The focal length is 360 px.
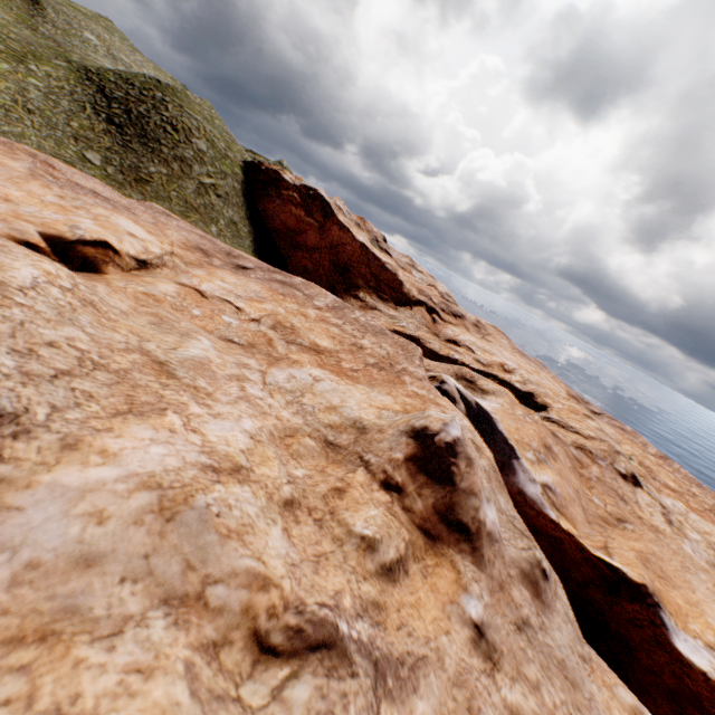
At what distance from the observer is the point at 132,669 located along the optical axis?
5.51m

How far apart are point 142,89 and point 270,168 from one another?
1357 centimetres

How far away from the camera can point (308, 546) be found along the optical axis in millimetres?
9758

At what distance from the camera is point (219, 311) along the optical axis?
19703mm

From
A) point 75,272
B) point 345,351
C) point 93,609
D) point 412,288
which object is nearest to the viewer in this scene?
point 93,609

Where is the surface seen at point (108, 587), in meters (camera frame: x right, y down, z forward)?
(-4.51, 4.17, 6.49)

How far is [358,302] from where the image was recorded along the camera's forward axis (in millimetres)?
38344

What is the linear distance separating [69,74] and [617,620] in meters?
57.3

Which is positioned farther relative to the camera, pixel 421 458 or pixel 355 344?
pixel 355 344

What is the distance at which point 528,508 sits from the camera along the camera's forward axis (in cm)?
1892

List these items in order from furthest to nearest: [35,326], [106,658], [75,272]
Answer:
1. [75,272]
2. [35,326]
3. [106,658]

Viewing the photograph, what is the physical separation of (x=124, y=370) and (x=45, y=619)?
710 centimetres

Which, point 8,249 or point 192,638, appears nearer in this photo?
point 192,638

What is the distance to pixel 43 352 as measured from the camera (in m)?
9.53

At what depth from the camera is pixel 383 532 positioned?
36.6ft

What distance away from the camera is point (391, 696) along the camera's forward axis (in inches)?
304

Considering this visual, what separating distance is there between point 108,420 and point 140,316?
7.51 meters

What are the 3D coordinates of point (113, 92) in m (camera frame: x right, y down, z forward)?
(-22.92, -24.91, 33.56)

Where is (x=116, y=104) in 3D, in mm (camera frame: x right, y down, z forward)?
(-21908, -23026, 32531)

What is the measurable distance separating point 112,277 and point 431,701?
1983 centimetres

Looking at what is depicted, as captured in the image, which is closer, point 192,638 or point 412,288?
point 192,638

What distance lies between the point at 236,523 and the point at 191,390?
5.45 m

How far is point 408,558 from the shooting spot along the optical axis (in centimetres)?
1121
